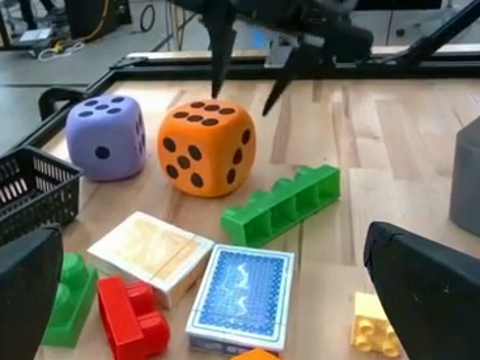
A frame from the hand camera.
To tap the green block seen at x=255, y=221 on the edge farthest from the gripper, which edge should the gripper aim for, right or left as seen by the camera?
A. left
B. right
B

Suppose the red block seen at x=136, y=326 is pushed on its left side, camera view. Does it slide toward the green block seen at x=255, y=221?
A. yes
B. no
A

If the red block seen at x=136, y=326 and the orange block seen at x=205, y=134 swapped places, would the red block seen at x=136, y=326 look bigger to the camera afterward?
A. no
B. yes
A

